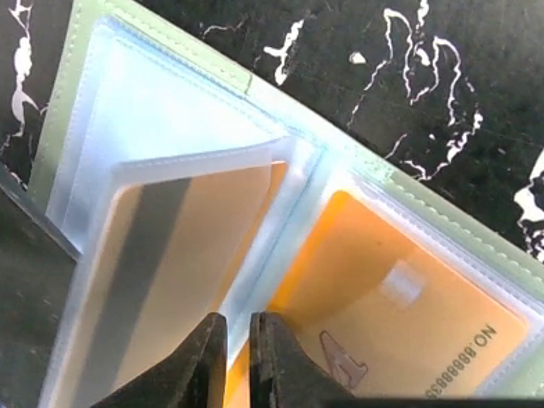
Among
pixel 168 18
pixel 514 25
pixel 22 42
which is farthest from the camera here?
pixel 22 42

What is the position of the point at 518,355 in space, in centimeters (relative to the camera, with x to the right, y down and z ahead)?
(5.5, 3.4, 11.8)

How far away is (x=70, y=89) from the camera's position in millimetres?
181

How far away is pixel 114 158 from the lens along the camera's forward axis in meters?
0.175

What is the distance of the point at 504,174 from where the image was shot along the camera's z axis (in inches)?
4.76

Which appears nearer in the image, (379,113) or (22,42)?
(379,113)

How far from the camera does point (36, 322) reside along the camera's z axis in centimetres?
12.8

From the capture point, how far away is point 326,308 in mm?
139

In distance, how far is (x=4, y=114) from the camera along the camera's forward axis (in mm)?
201

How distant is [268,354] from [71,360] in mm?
45

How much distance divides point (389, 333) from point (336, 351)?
1.6 cm

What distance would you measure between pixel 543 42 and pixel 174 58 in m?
0.094

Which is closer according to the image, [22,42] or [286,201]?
[286,201]

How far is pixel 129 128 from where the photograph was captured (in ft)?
0.558

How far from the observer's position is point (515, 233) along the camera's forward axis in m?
0.122

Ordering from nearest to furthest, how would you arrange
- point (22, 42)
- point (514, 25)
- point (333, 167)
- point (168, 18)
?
point (514, 25) → point (333, 167) → point (168, 18) → point (22, 42)

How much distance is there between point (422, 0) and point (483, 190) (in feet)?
0.143

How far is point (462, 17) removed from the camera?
0.120 metres

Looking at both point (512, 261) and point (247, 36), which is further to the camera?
point (247, 36)

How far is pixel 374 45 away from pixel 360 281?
2.18 inches

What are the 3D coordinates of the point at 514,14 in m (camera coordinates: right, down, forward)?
(0.049, -0.038, 0.115)

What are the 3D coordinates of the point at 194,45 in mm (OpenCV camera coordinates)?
(-21, -43, 154)
